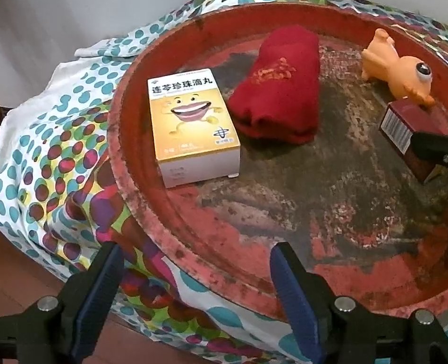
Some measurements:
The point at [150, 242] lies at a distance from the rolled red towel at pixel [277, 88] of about 124 millimetres.
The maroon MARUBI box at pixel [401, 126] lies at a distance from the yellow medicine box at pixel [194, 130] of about 152 millimetres.
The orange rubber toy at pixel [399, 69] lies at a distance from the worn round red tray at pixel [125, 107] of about 227 millimetres.
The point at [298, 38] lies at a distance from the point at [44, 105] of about 482 millimetres.
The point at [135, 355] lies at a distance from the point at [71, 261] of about 522 millimetres.
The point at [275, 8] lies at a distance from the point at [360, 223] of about 245 millimetres.
